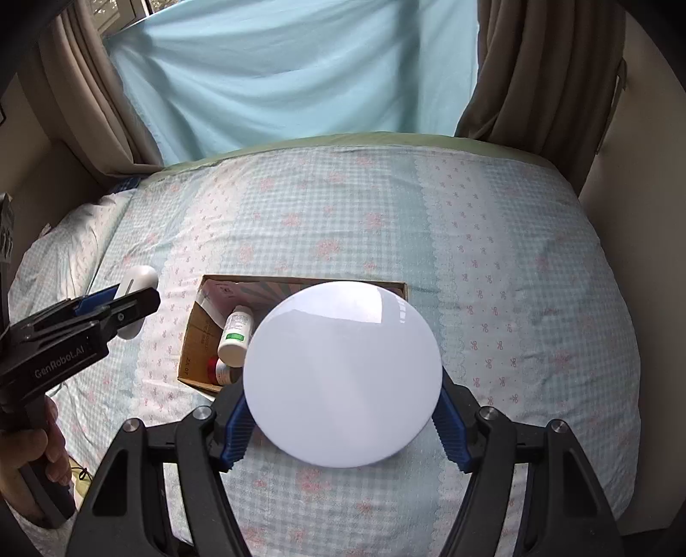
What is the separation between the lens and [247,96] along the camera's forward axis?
0.70 meters

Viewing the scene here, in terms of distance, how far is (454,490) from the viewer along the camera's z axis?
27.8 cm

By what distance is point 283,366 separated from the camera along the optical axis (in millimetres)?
83

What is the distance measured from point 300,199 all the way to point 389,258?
0.810 ft

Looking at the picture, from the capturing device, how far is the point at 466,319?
397mm

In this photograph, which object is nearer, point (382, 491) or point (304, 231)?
point (382, 491)

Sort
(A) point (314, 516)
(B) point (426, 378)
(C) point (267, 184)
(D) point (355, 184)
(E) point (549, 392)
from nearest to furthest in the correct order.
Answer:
(B) point (426, 378) → (A) point (314, 516) → (E) point (549, 392) → (D) point (355, 184) → (C) point (267, 184)

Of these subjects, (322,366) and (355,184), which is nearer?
(322,366)

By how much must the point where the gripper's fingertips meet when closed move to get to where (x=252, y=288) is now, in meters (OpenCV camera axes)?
(-0.138, -0.043, 0.252)

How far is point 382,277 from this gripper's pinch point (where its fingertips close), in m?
0.33

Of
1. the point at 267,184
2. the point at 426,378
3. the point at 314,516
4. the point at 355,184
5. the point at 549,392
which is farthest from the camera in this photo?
the point at 267,184

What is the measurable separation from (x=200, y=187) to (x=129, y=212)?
339 millimetres

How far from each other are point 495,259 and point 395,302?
44.2 cm

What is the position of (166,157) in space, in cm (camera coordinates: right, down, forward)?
(-84.8, -65.1, 92.3)

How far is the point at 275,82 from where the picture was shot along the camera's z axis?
657 millimetres

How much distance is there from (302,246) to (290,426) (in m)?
0.45

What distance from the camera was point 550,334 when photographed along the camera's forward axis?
0.36m

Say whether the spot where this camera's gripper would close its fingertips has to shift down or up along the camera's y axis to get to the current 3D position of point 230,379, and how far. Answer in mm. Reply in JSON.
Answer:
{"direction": "down", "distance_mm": 91}

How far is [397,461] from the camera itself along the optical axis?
12.42 inches

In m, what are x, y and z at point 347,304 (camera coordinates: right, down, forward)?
(0.001, 0.004, 0.092)

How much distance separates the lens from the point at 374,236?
0.48 m

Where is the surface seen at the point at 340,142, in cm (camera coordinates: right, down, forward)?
(-0.6, -41.1, 63.4)

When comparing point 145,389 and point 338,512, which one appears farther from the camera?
point 145,389

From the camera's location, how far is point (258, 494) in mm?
301

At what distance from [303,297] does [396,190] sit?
510mm

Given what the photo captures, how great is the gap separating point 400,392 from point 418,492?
1.121 feet

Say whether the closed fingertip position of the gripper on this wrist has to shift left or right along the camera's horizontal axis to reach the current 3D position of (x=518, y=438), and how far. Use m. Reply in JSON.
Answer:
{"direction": "right", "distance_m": 0.057}
